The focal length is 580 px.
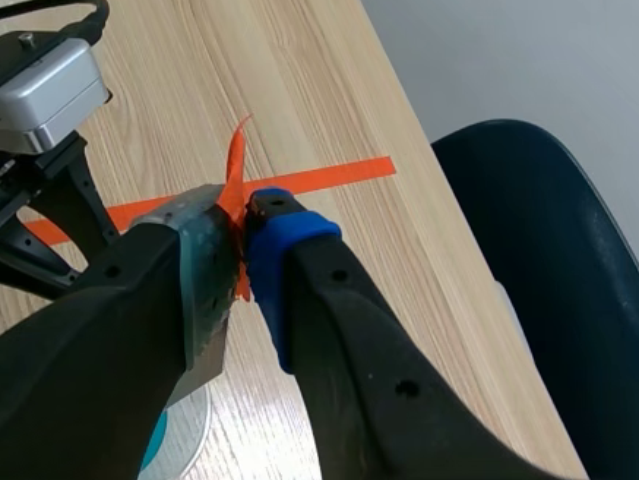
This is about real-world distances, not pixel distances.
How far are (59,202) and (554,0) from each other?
36.40 inches

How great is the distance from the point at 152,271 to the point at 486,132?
56.8cm

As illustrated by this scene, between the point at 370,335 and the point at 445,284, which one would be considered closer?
the point at 370,335

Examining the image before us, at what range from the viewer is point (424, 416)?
0.214 ft

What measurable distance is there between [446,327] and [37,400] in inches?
19.77

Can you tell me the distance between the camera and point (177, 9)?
509 millimetres

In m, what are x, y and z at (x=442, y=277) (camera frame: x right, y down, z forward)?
(0.117, 0.035, 0.558)

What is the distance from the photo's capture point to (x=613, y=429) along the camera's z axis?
0.573 meters

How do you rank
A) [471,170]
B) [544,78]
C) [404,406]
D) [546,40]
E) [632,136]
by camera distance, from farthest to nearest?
[632,136]
[544,78]
[546,40]
[471,170]
[404,406]

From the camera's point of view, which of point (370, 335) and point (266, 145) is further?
point (266, 145)

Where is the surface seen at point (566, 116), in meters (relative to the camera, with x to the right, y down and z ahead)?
(0.499, -0.251, 1.155)

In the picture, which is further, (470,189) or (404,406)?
(470,189)

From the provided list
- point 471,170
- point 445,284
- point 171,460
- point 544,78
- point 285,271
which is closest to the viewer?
point 285,271

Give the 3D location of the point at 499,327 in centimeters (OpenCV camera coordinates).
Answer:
(17.5, 8.4, 57.2)

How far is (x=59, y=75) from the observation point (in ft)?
0.702

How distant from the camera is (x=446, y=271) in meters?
0.563

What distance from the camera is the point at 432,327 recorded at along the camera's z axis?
0.531m

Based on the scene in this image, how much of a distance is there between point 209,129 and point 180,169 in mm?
49

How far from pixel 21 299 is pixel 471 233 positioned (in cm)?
44.2

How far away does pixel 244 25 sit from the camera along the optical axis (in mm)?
542

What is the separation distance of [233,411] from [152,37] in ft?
1.052

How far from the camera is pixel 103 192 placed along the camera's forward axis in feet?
1.380

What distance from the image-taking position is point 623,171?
1.265 metres
